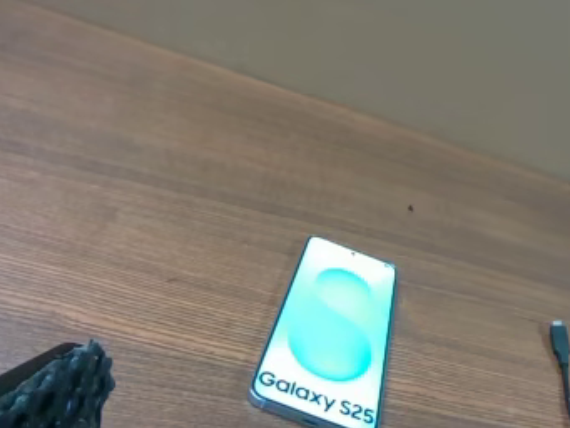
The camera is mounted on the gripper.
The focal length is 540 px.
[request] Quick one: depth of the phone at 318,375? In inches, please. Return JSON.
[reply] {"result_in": 12}
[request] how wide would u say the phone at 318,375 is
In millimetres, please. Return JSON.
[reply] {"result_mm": 69}
